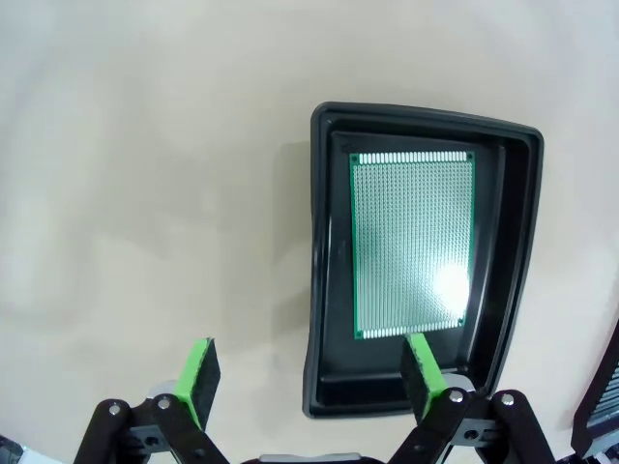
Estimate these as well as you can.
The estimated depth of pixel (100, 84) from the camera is 17.7 centimetres.
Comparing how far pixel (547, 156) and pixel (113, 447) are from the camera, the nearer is pixel (113, 447).
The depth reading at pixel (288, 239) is 20.8 centimetres.
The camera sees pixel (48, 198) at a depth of 19.4 centimetres.
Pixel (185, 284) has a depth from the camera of 21.3 centimetres.
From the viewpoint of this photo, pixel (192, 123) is 18.8 centimetres away.
